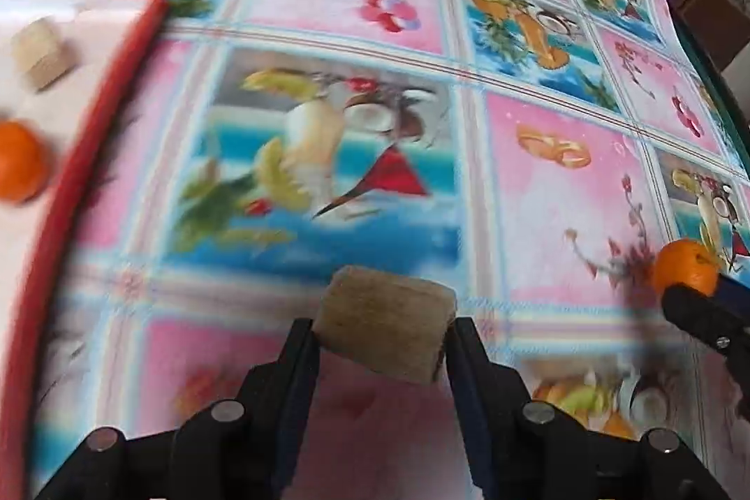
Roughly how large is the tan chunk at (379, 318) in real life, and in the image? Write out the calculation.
True size ≈ 3.2 cm
Endpoints: (322, 300), (442, 339)
Size in the image = √((442 − 322)² + (339 − 300)²) = 126 px
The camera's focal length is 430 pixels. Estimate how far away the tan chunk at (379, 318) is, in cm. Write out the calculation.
Distance = focal length × true size ÷ size in the image = 430 × 3.2 ÷ 126 = 10.9 cm
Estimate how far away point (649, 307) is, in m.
0.20
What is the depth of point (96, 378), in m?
0.12
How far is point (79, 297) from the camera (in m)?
0.13
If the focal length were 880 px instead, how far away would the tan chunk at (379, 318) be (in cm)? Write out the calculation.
Distance = focal length × true size ÷ size in the image = 880 × 3.2 ÷ 126 = 22.3 cm
